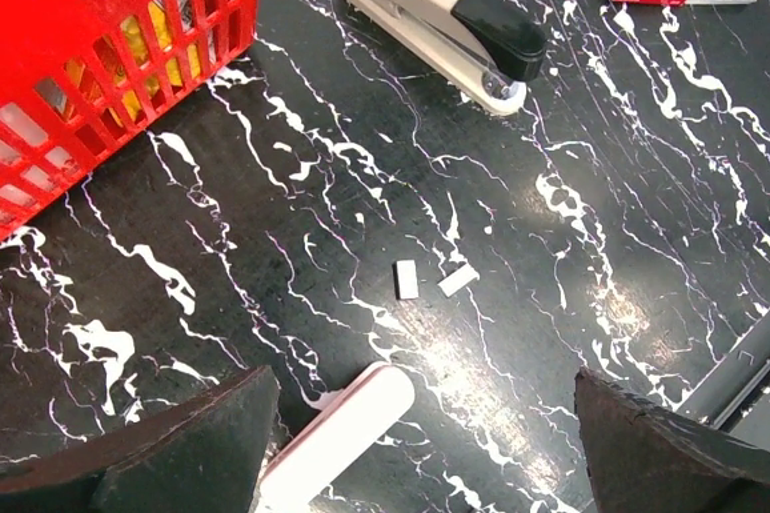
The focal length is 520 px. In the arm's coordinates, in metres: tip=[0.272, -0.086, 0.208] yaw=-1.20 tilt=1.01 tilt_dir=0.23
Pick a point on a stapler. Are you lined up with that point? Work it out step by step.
Stapler: at (472, 36)
Where the gripper would land if lowered straight down: (367, 381)
Gap right in the picture ≈ 0.059 m
Gap up in the picture ≈ 0.218 m
Picture right, in the arm's axes = (cos(yaw), sin(yaw)) = (cos(-1.20), sin(-1.20)) = (0.362, -0.932)
Picture up, in the arm's axes = (-sin(yaw), cos(yaw)) = (0.932, 0.362)
Move = gap right × picture right + gap up × picture up = 0.059 × (0.362, -0.932) + 0.218 × (0.932, 0.362) = (0.225, 0.024) m
New position = tip + move = (0.272, -0.086) + (0.225, 0.024) = (0.497, -0.062) m
Length of the move = √(0.225² + 0.024²) = 0.226 m
Lined up (within 0.02 m)? 0.226 ≥ 0.02, so no
